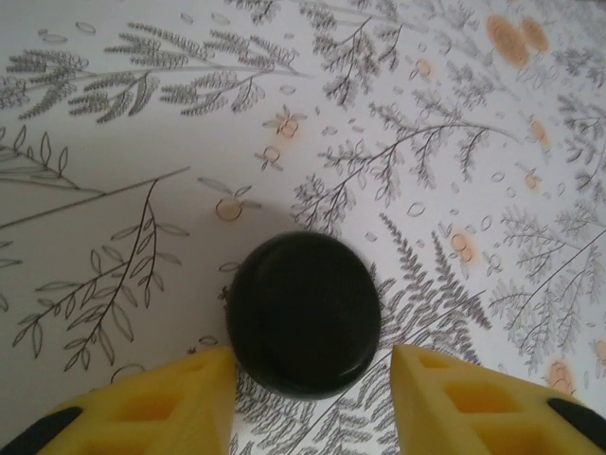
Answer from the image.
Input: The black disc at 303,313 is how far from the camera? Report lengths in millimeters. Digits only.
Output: 100
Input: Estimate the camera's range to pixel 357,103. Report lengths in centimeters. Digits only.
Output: 16.3
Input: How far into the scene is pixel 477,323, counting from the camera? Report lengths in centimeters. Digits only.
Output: 15.9
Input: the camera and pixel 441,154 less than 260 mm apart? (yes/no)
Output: Yes
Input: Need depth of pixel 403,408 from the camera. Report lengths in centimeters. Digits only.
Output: 7.8
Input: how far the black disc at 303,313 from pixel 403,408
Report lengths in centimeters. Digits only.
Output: 3.4
